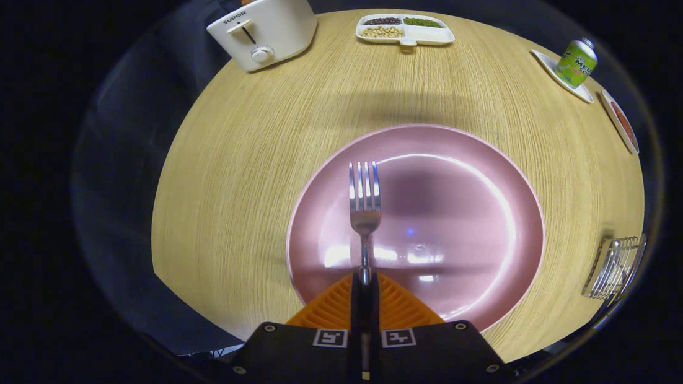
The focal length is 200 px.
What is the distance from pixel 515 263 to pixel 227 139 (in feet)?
1.222

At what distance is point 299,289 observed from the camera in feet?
0.472

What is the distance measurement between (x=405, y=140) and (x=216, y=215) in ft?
0.775

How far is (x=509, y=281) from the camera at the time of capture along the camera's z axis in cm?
11.1

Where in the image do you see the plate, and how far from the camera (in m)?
(460, 167), 0.154 m

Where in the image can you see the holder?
(615, 267)

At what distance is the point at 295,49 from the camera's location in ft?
0.786

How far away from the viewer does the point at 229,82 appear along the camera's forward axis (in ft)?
0.988

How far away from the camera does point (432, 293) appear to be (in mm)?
137

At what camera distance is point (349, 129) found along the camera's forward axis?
201 millimetres

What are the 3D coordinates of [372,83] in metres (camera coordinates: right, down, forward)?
(0.034, -0.151, 0.213)

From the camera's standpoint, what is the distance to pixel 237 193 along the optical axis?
0.218m

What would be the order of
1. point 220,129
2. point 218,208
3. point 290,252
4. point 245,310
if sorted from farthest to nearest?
point 220,129 > point 218,208 > point 245,310 > point 290,252

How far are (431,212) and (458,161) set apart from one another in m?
0.058

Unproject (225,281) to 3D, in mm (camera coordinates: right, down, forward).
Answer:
(-147, 124, 198)

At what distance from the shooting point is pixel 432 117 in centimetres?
18.1

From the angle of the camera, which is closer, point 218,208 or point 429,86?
point 429,86

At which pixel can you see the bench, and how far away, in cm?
(243, 167), 22.5 cm

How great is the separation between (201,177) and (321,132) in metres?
0.195

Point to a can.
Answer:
[576,62]

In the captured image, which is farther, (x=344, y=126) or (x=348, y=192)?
(x=344, y=126)
